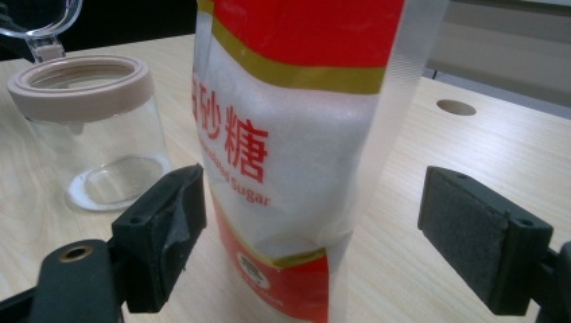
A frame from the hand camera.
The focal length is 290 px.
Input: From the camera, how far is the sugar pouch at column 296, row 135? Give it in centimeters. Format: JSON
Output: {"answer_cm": 8.5}
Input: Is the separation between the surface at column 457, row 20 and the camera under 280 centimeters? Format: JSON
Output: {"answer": true}
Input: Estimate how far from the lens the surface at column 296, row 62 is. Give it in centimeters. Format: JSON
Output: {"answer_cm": 7.7}
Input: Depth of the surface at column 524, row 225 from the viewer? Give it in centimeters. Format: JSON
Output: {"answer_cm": 6.3}
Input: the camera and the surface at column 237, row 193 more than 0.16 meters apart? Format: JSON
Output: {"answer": false}
